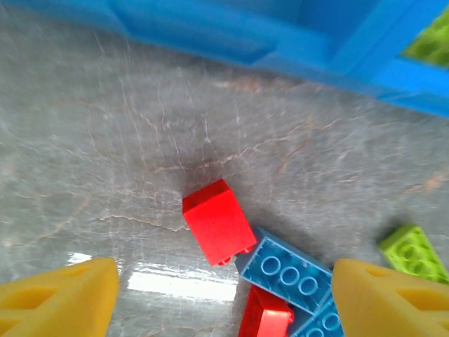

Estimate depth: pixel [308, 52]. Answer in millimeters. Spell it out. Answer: One hundred twenty-nine millimetres
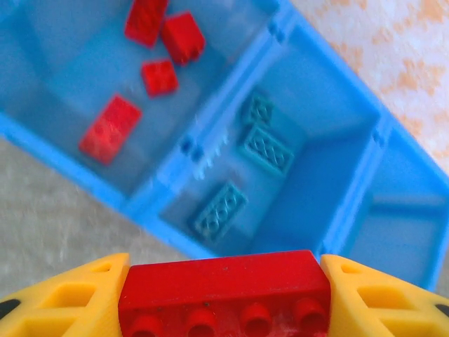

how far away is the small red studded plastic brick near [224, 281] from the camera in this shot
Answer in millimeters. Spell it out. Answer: Seventy-three millimetres
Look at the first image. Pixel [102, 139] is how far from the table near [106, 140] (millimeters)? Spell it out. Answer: Two millimetres
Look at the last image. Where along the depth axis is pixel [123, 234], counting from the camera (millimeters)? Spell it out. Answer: Two hundred eighty-five millimetres
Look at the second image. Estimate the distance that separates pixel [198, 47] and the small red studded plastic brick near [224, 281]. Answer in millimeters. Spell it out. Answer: Two hundred eighty millimetres
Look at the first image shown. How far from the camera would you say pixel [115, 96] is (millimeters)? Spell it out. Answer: One hundred seventy-three millimetres
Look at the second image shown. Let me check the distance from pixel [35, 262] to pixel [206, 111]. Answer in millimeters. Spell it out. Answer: Two hundred eleven millimetres
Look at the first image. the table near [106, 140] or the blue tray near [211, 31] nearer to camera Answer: The blue tray
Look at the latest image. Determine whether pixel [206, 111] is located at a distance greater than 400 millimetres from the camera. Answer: No
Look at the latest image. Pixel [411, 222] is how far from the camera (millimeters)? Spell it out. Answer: Three hundred fifty-six millimetres
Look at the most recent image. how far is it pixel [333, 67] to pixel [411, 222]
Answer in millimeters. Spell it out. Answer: Two hundred thirty-five millimetres
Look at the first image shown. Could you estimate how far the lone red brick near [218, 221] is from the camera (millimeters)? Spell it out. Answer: One hundred sixty-two millimetres
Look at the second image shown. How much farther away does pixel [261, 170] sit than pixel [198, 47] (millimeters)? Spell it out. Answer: Fifty-three millimetres
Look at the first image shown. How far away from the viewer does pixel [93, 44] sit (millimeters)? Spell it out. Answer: One hundred sixty-six millimetres
